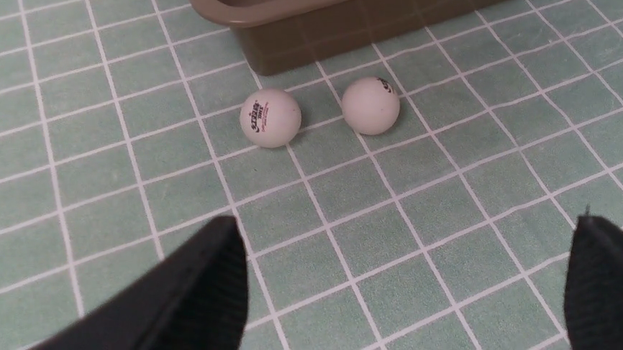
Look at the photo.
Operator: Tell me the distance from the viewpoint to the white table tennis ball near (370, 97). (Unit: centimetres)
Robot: 42.6 centimetres
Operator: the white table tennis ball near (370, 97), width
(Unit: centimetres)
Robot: 3.9 centimetres
